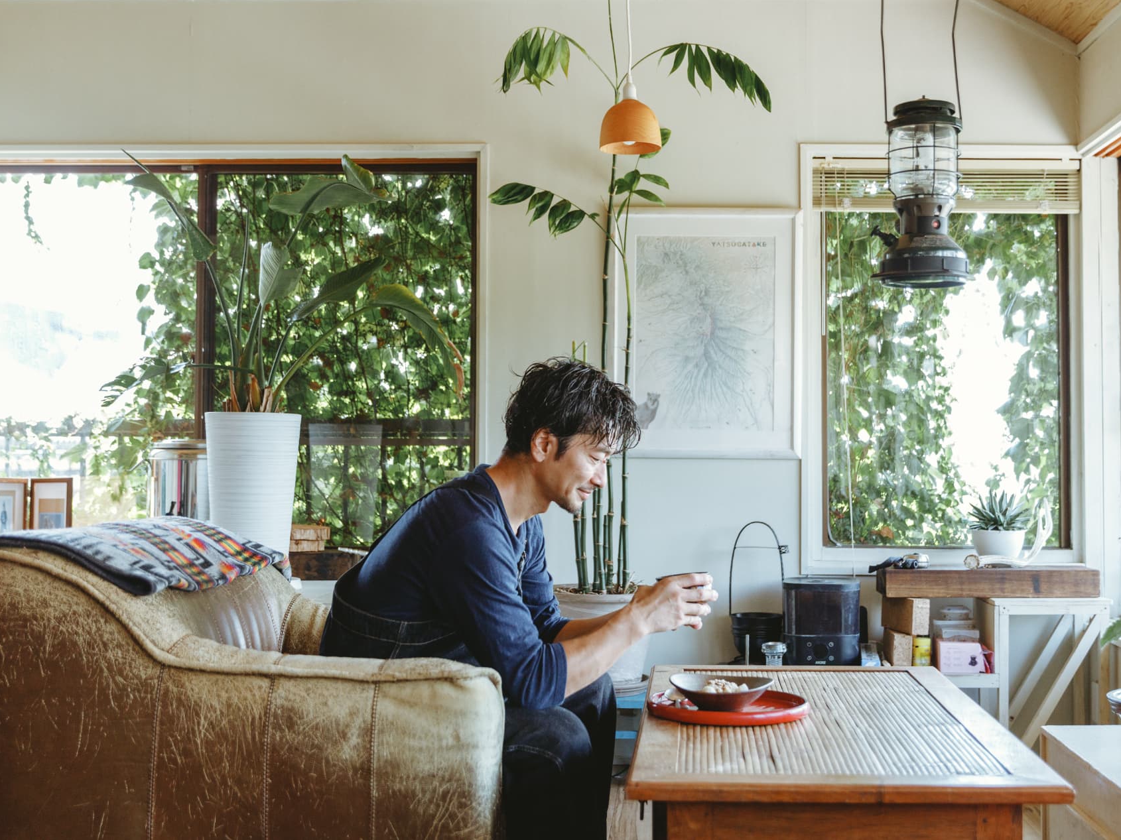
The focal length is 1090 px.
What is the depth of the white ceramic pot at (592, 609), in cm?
342.6
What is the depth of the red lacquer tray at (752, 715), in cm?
186.5
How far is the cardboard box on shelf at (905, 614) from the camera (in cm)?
356.2
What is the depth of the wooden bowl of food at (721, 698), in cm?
191.1
